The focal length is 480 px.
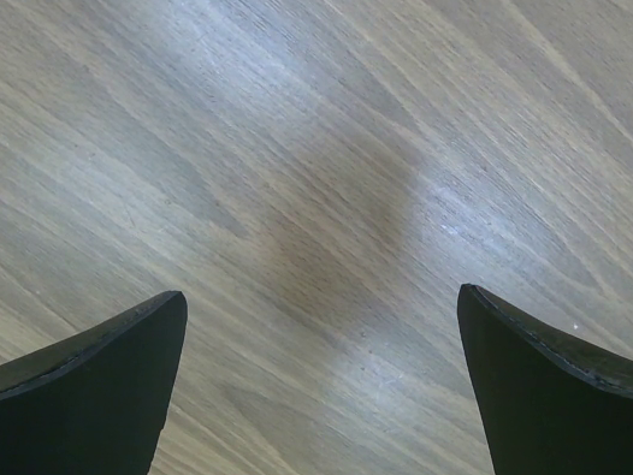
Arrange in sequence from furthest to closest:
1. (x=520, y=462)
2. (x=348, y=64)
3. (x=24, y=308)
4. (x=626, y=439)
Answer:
(x=24, y=308) > (x=348, y=64) > (x=520, y=462) > (x=626, y=439)

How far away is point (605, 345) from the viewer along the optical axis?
209mm

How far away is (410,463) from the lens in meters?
0.225

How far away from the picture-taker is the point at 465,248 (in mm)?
203

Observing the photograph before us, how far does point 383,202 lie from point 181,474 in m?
0.162

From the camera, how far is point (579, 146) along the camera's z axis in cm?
19.3

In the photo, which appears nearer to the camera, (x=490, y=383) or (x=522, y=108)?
(x=490, y=383)

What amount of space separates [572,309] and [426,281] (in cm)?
6.7

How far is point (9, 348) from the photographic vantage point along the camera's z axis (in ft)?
0.725

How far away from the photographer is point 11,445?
2.86 inches

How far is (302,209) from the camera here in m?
0.203

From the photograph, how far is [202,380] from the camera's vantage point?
0.724ft

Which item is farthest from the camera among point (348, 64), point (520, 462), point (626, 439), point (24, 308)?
point (24, 308)

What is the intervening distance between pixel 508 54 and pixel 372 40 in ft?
0.180

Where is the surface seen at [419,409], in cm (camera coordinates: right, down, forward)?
(4.8, 8.0, 21.9)

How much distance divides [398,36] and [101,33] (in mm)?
118

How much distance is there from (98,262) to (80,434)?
0.133 m

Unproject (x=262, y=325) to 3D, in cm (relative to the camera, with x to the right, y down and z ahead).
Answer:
(-2.4, 3.9, 21.4)

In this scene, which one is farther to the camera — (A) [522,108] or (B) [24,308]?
(B) [24,308]

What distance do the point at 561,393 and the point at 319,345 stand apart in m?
0.143

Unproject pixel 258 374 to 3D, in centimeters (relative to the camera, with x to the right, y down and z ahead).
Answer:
(-2.7, 6.3, 21.9)

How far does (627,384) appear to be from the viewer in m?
0.070

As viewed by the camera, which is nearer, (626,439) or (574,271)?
(626,439)
